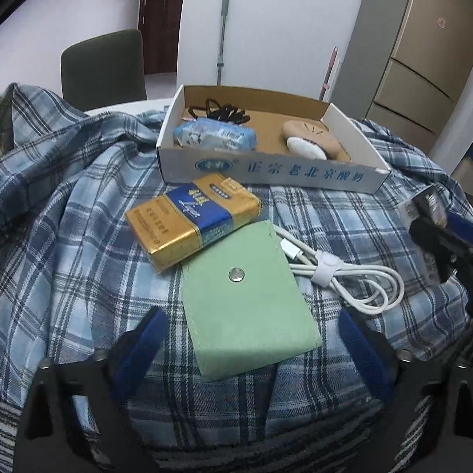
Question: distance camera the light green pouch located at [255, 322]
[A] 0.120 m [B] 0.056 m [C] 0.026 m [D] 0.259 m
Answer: A

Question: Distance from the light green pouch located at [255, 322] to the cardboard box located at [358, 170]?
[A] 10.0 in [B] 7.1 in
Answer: B

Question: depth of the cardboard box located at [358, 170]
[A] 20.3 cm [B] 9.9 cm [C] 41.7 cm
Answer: A

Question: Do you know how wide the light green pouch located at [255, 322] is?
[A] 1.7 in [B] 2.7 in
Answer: B

